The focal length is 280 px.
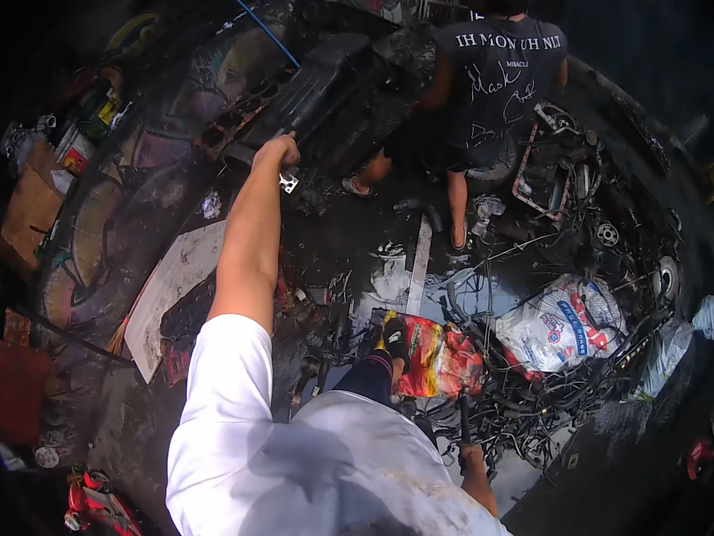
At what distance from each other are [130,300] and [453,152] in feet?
9.44

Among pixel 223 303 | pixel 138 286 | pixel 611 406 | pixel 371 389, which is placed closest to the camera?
pixel 223 303

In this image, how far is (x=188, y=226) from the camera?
204.5 centimetres

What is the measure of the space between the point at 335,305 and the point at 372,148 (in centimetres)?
124.4

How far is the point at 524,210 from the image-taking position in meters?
1.46

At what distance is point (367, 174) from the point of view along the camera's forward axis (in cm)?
150.2

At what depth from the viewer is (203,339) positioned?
0.23 metres

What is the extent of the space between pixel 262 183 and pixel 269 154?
69 millimetres

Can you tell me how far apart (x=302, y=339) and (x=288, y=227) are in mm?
720

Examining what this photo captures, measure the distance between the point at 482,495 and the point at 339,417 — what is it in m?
0.37

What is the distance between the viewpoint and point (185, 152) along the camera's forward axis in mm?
1736

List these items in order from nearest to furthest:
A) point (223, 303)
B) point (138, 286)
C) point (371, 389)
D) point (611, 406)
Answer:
point (223, 303)
point (371, 389)
point (611, 406)
point (138, 286)

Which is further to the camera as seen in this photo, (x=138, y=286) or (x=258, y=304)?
(x=138, y=286)

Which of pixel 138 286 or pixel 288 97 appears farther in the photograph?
pixel 138 286

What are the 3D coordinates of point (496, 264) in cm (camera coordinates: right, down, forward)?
(88.4, -2.5, 158.3)

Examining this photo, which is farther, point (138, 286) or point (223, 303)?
point (138, 286)

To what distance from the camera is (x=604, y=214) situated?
55.91 inches

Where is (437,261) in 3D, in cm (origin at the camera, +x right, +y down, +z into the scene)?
(48.8, -4.3, 163.1)

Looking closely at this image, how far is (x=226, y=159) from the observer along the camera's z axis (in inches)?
55.72

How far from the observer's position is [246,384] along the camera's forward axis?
200mm

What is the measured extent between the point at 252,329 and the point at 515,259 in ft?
5.60

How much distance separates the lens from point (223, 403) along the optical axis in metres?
0.17

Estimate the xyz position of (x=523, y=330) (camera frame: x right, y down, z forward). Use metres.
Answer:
(0.816, 0.308, 1.145)
